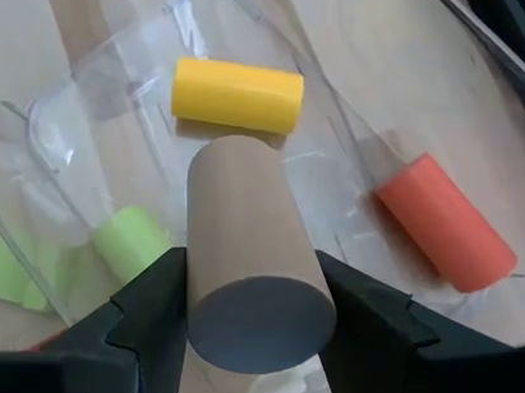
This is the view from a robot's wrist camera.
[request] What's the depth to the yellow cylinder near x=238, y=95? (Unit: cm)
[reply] 19.2 centimetres
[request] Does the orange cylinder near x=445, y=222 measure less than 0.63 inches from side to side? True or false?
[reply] false
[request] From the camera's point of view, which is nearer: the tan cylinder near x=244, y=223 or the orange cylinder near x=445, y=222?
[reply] the tan cylinder
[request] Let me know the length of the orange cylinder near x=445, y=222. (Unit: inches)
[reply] 2.4 inches
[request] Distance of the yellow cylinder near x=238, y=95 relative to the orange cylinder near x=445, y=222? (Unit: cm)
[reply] 10.9 centimetres
